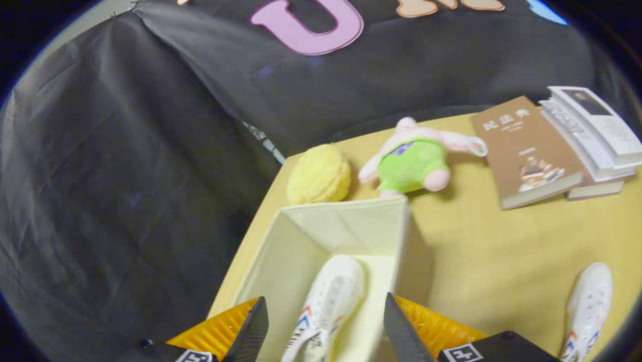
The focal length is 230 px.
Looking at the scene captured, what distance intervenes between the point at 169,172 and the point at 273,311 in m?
0.613

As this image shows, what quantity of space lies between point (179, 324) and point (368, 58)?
1.133m

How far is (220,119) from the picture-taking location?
836 mm

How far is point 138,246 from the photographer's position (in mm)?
506

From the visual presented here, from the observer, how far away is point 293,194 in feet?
1.737

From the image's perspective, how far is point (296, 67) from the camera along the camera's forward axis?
69.2 cm

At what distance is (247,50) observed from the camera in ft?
2.191

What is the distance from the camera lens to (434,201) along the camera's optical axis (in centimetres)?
39.8

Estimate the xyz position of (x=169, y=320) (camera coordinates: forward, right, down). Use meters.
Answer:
(0.492, -0.498, 0.481)

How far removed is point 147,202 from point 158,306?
14.78 inches

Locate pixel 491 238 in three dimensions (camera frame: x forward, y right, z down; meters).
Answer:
(0.285, 0.270, 0.094)

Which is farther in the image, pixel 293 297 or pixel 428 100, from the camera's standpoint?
pixel 428 100

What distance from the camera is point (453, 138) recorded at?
38.9cm

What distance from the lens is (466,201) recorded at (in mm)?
359

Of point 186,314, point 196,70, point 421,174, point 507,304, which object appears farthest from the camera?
point 196,70

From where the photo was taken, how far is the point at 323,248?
0.402 m

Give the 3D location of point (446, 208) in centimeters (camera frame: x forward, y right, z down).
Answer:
(37.4, 22.5, 5.0)

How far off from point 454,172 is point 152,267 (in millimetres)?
850

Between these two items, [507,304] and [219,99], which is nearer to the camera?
[507,304]

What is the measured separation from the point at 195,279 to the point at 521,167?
91.8 centimetres

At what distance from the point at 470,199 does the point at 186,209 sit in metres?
0.781

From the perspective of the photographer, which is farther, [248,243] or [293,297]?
[248,243]

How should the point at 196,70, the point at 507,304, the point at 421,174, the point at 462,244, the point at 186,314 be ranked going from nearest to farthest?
the point at 507,304 < the point at 462,244 < the point at 421,174 < the point at 186,314 < the point at 196,70
